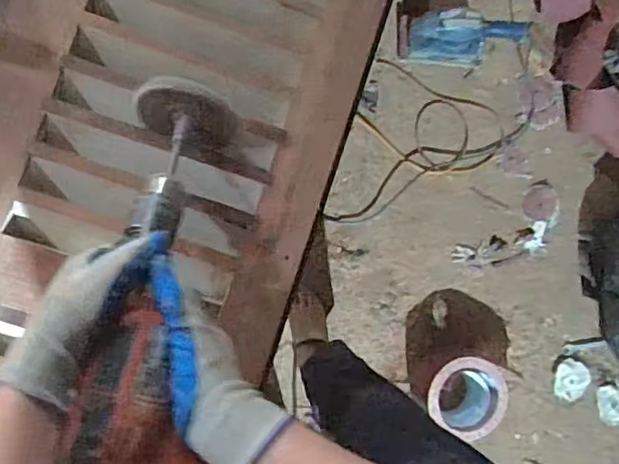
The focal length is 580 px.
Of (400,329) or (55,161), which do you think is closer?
(55,161)

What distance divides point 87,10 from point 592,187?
124.8 centimetres

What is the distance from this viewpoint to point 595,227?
141.0 centimetres

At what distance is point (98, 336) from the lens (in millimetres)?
377

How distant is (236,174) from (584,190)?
1115 millimetres

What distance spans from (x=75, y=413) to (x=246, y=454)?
11.3 centimetres

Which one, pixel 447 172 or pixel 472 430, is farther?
pixel 447 172

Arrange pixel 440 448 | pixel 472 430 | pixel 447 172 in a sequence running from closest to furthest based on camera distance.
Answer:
pixel 440 448 < pixel 472 430 < pixel 447 172

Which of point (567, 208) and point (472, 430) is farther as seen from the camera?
point (567, 208)

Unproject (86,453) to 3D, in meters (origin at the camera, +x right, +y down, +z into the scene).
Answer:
(-0.143, 0.143, 0.367)

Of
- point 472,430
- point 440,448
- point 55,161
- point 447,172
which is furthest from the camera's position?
point 447,172

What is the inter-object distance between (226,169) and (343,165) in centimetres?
78.7

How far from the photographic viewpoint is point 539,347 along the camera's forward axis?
1.361m

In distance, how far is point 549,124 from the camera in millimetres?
1382

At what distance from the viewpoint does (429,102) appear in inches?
53.27

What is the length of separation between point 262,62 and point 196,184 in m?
0.135

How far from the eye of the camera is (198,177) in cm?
52.8

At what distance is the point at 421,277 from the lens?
1336mm

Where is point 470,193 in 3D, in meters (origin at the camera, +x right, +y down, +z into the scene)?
(0.373, -0.089, 1.359)

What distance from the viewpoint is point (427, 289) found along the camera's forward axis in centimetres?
133.8

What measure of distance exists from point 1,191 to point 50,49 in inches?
5.37

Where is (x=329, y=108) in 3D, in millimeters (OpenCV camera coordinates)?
(19, -117, 547)

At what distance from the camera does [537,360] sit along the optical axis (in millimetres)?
1356
